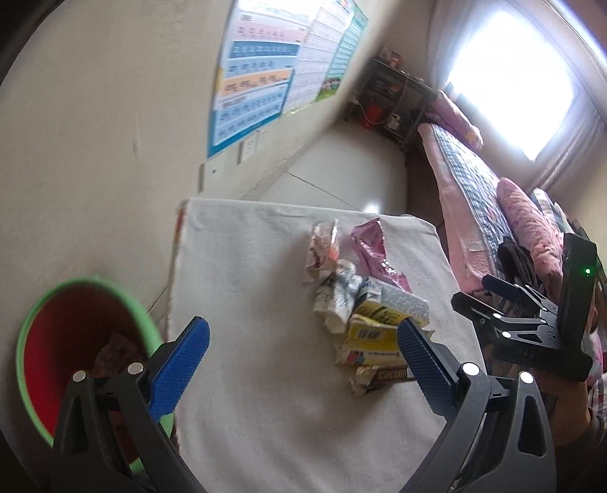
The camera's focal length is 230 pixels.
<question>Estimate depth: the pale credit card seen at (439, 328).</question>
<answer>I don't see the pale credit card anywhere in the frame.</answer>
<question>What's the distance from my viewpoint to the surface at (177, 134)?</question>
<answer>Somewhere near 0.345 m.</answer>
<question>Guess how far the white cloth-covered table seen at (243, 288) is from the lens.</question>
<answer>It's roughly 0.290 m from the lens.</answer>
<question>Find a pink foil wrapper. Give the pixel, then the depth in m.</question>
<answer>(372, 247), 0.363 m</answer>
